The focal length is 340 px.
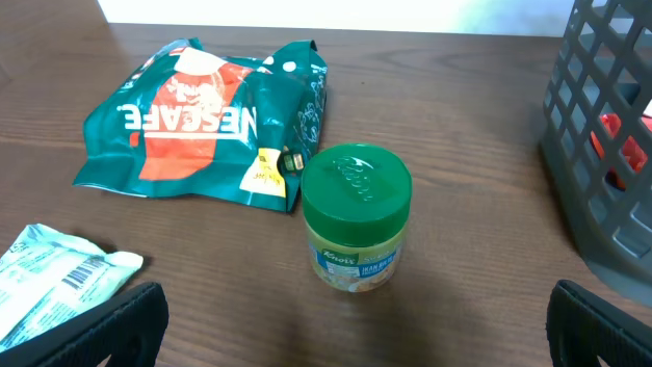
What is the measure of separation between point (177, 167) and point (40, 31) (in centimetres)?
44.3

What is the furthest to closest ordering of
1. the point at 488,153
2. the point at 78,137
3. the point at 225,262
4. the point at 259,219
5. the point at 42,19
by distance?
the point at 42,19
the point at 78,137
the point at 488,153
the point at 259,219
the point at 225,262

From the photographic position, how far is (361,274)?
0.214 meters

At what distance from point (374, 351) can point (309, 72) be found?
26.1 centimetres

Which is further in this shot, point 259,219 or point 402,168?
point 259,219

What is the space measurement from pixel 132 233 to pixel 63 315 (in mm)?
83

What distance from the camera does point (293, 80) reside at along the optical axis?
12.13 inches

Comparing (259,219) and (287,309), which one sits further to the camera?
(259,219)

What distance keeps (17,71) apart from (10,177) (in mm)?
259

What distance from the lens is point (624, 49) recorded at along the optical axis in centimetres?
19.8

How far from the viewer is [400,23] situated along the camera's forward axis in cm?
55.1

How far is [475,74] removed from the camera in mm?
448

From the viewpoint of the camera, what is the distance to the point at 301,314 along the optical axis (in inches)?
8.98

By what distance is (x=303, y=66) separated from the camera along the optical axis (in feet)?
1.147

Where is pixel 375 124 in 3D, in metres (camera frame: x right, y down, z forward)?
(0.056, -0.066, 0.377)

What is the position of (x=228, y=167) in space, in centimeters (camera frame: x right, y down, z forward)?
(-8.5, -1.4, 29.4)

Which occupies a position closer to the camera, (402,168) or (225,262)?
(402,168)

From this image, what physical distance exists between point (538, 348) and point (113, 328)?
0.233 m

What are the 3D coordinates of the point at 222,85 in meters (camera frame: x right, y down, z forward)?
(-0.089, -0.084, 0.289)

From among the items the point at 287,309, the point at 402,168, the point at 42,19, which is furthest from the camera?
the point at 42,19

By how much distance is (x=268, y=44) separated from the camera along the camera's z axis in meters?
0.536

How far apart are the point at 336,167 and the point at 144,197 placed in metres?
0.204

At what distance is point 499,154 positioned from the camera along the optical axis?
33.4 centimetres
